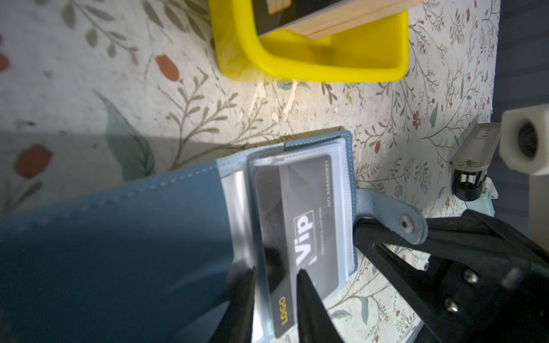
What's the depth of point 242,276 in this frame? It's 8.6cm away.
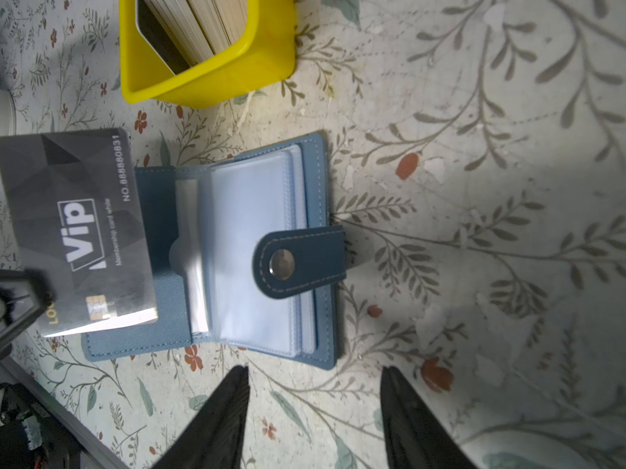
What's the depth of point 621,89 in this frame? It's 7.9cm away.
